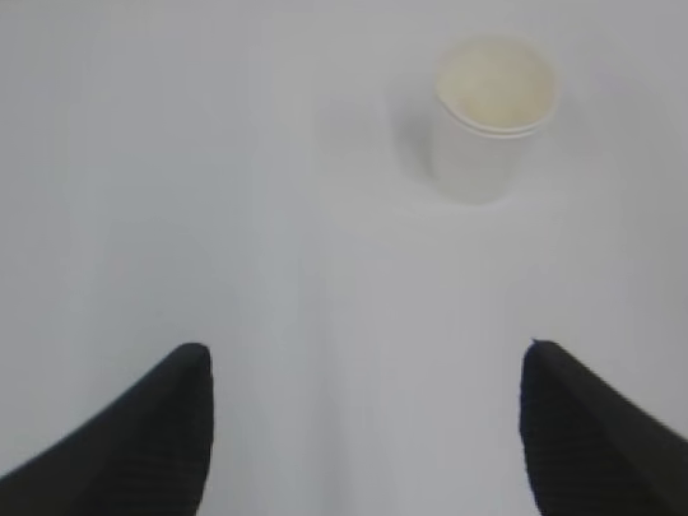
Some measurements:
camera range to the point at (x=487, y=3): 490 mm
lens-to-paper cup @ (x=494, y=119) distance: 343 mm
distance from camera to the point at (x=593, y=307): 360 mm
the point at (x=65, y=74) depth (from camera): 455 mm
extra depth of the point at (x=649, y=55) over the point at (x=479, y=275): 88 mm
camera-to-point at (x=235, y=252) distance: 381 mm
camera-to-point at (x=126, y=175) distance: 411 mm
